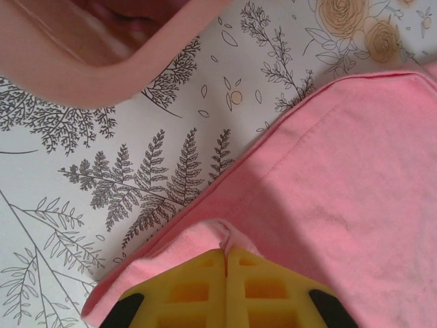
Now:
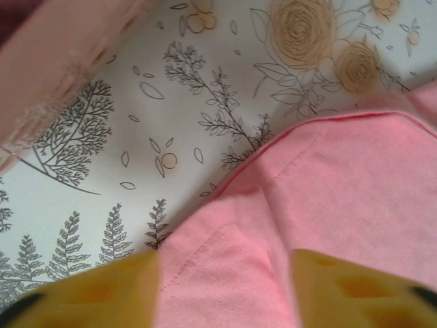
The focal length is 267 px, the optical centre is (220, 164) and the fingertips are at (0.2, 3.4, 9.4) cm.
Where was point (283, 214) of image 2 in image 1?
[317, 157]
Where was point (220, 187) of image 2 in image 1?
[273, 127]
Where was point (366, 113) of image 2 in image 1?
[391, 73]
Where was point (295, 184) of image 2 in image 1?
[328, 134]
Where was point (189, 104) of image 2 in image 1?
[255, 53]
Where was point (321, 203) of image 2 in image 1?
[348, 154]
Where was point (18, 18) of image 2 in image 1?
out of view
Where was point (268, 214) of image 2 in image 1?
[307, 156]
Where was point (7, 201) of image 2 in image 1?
[114, 112]
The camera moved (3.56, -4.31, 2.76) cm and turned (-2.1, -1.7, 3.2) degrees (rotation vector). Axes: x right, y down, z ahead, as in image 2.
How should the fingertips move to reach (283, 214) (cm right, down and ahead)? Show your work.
Same point in image 1: (317, 157)
Lens distortion: small
Without the rotation = (317, 157) rotated by (2.1, 1.7, -3.2) degrees = (325, 141)
Parallax in y = 141 - 214 = -73 px
Pixels from centre = 141 - 164 = -23 px
Depth = (focal length * move down - pixels from centre * move ahead) / parallax = (267 * (-4.31) - (-23) * 2.76) / (-73) = (-1150.77 - (-63.48)) / (-73) = -1087.29 / (-73) = 14.9 cm
Right of the camera = (x - centre x) * depth / focal length = (283 - 220) * 14.9 / 267 = 3.5 cm
Down from the camera = (y - centre y) * depth / focal length = (214 - 164) * 14.9 / 267 = 2.8 cm
From the fingertips = (right, down, depth) - fingertips = (3.5, 2.8, 14.9) - (0.2, 3.4, 9.4) = (3.3, -0.6, 5.5) cm
Is that point where the fingertips would close? no
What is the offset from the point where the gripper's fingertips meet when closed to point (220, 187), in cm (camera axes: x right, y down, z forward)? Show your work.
Same point in image 1: (273, 127)
Lens distortion: small
Without the rotation = (273, 127) rotated by (2.1, 1.7, -3.2) degrees = (279, 114)
Parallax in y = 114 - 187 = -73 px
Pixels from centre = 114 - 164 = -50 px
Depth = (focal length * move down - pixels from centre * move ahead) / parallax = (267 * (-4.31) - (-50) * 2.76) / (-73) = (-1150.77 - (-138)) / (-73) = -1012.77 / (-73) = 13.9 cm
Right of the camera = (x - centre x) * depth / focal length = (220 - 220) * 13.9 / 267 = 0.0 cm
Down from the camera = (y - centre y) * depth / focal length = (187 - 164) * 13.9 / 267 = 1.2 cm
From the fingertips = (right, down, depth) - fingertips = (0.0, 1.2, 13.9) - (0.2, 3.4, 9.4) = (-0.2, -2.2, 4.5) cm
Is that point where the fingertips would close? no
